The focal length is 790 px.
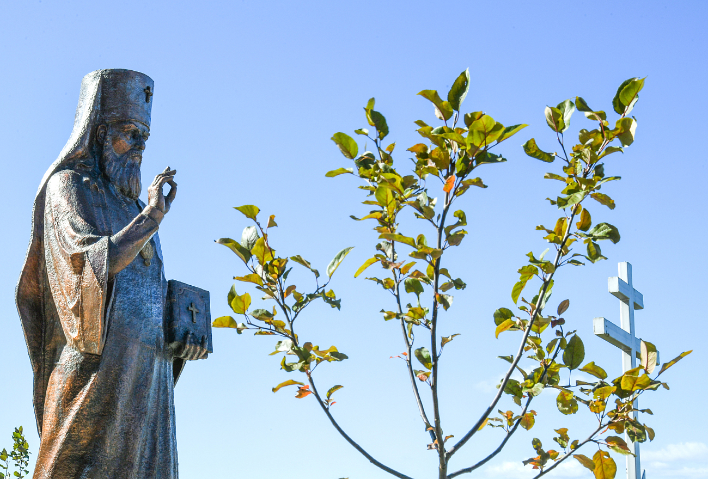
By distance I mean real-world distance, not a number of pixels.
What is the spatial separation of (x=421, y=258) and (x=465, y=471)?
73cm

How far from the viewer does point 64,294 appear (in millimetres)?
3582

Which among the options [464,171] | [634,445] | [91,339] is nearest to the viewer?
[464,171]

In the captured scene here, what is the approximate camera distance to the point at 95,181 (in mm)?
3879

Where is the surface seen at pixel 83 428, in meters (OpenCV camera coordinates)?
(-1.20, 0.84, 3.49)

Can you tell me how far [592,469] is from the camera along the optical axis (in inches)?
104

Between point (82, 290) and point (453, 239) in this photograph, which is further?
point (82, 290)

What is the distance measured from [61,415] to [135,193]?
1.19 m

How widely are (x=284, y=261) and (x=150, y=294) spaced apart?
134 cm

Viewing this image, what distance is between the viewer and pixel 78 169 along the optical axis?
12.8ft

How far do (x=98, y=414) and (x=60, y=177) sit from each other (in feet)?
3.76

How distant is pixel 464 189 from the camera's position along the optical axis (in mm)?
2717

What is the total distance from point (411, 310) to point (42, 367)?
6.51 ft

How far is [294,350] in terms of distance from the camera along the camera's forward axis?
2699mm

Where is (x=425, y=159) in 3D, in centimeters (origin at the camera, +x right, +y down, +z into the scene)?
(25, -28, 279)

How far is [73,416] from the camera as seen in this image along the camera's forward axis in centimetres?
349

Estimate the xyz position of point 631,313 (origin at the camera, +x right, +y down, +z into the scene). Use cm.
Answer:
(269, 72, 761)

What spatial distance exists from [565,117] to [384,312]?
94 cm

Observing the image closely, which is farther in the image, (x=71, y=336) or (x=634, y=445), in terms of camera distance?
(x=634, y=445)

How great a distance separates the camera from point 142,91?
4.08 meters

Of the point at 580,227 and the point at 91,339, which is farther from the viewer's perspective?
the point at 91,339

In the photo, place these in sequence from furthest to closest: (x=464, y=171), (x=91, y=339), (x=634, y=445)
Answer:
(x=634, y=445)
(x=91, y=339)
(x=464, y=171)

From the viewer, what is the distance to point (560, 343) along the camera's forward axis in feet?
9.24
